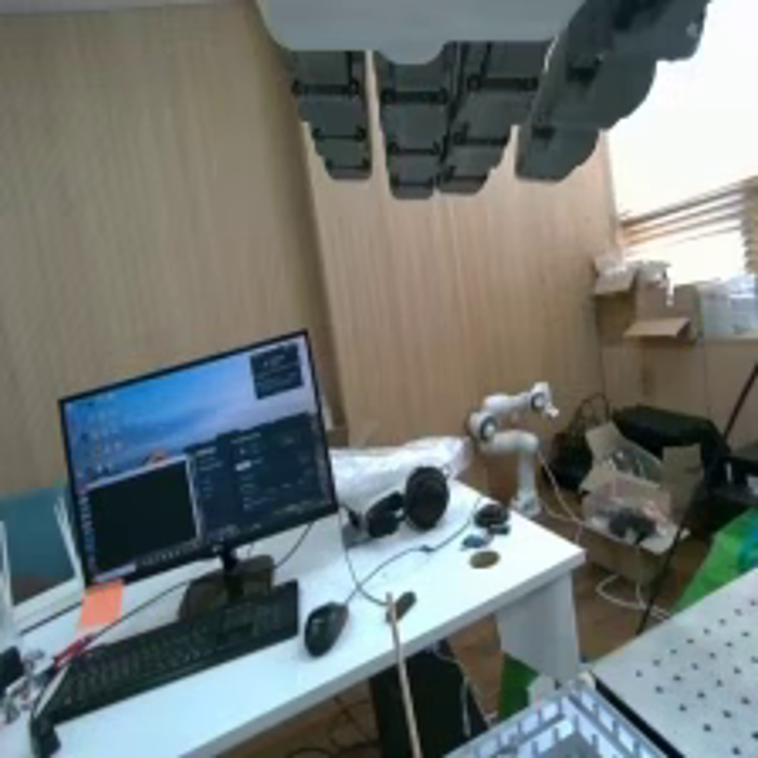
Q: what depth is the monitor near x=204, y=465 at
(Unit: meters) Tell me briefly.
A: Seen from the camera, the monitor near x=204, y=465 lies at a depth of 1.013m.
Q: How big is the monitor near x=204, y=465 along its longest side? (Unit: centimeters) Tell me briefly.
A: The longest visible dimension of the monitor near x=204, y=465 is 54.5cm.
